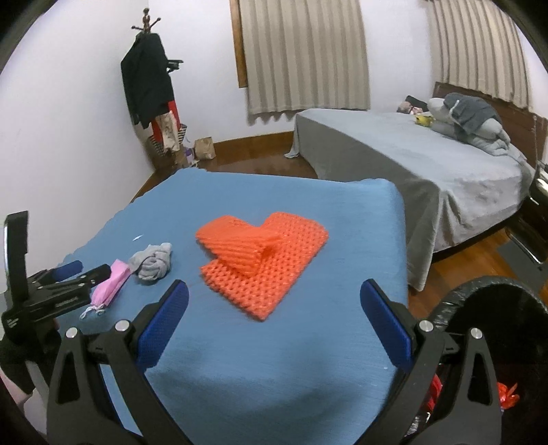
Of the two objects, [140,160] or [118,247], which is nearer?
[118,247]

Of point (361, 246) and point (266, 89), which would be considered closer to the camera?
point (361, 246)

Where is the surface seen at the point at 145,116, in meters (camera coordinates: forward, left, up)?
(1.215, 0.998, 0.815)

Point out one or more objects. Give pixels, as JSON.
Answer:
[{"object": "bin", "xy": [496, 328]}]

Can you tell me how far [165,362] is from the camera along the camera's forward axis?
15.3 centimetres

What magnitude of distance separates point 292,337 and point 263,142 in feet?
8.02

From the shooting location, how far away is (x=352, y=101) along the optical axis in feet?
7.20

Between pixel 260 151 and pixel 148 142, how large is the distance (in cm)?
124.8

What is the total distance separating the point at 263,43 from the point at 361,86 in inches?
51.36

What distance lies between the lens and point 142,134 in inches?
58.10

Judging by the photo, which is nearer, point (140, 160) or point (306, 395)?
point (306, 395)

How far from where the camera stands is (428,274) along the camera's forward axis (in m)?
0.74

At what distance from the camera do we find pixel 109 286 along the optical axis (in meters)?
0.21

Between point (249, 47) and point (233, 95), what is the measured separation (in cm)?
62.0

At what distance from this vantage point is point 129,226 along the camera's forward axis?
1.186 ft

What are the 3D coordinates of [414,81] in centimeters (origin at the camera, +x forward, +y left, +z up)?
(205.5, -208.1, 213.4)

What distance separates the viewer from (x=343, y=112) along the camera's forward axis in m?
1.63

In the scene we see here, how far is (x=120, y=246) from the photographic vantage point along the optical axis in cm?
31.1
